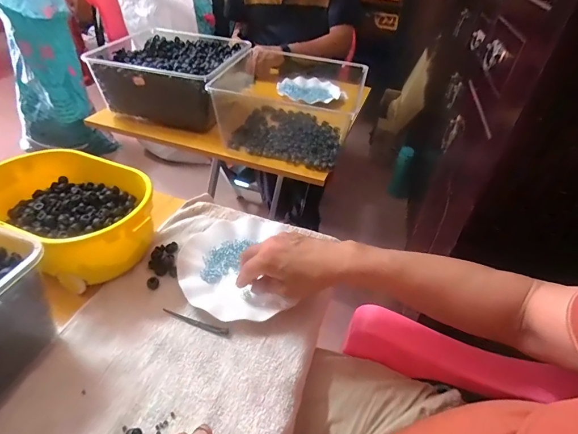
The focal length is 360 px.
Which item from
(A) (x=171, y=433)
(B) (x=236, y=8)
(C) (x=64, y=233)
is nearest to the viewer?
(A) (x=171, y=433)

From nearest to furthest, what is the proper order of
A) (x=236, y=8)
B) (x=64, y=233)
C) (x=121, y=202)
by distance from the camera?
(x=64, y=233) < (x=121, y=202) < (x=236, y=8)

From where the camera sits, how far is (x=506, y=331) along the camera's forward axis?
41.7cm

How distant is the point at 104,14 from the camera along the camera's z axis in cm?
179.4

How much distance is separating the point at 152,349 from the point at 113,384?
51mm

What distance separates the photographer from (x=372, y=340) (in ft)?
1.543

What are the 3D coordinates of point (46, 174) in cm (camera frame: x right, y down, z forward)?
(-37.4, -6.6, 55.0)

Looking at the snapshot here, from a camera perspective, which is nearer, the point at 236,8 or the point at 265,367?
the point at 265,367

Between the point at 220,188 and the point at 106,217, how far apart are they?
0.979 metres

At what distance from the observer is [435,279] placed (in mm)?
438

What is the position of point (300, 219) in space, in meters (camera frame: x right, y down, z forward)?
(0.038, 0.009, 1.208)

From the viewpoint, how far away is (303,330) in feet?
1.453

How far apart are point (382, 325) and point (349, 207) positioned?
1.048 metres

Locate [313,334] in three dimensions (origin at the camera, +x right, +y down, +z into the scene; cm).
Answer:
(3.1, 14.6, 44.4)

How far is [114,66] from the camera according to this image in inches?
29.99

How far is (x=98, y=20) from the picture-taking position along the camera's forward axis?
192.2cm

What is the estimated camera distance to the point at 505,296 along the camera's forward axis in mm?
405

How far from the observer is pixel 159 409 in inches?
14.51

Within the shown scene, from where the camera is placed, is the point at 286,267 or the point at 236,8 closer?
the point at 286,267

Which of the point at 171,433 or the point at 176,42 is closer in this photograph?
the point at 171,433

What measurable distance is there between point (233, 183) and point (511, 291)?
1.117m

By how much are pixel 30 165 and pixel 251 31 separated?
3.739ft

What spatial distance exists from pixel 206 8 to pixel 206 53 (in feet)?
3.008
